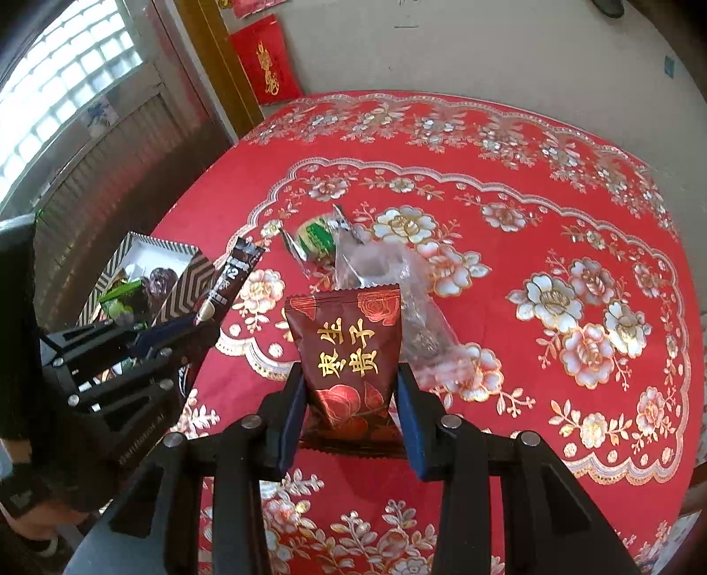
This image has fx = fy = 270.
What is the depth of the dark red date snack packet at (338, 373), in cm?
11.2
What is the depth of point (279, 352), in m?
0.216
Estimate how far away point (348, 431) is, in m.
0.104
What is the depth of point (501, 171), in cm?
27.5
